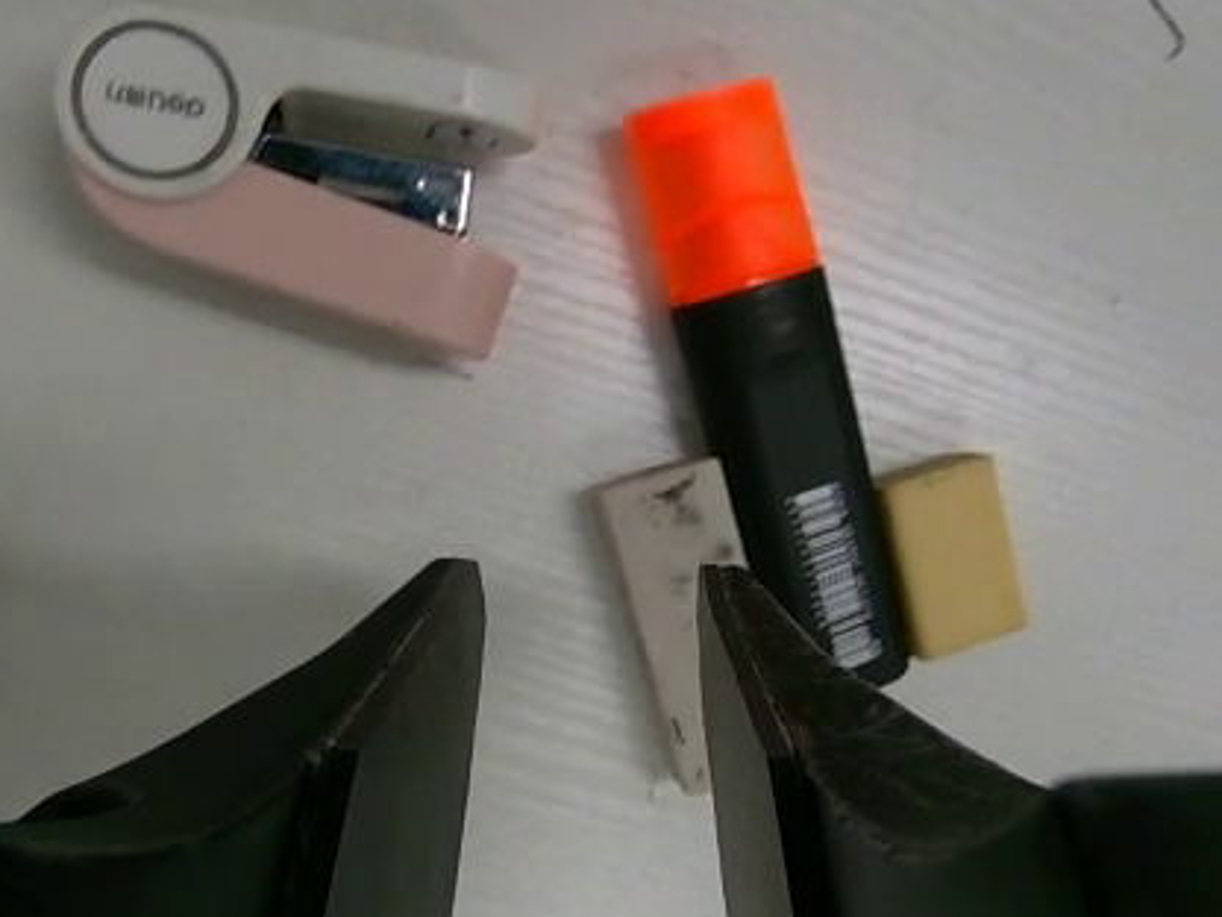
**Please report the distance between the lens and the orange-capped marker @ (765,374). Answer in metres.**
around 0.188 metres

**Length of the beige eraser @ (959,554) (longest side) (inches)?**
around 1.3 inches

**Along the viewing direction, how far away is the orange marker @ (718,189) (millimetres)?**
around 184 millimetres

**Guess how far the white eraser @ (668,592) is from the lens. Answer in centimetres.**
around 18.8 centimetres

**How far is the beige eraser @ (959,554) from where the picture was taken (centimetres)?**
around 20.0 centimetres

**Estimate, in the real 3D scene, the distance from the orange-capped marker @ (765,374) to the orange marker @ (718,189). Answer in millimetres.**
around 31 millimetres

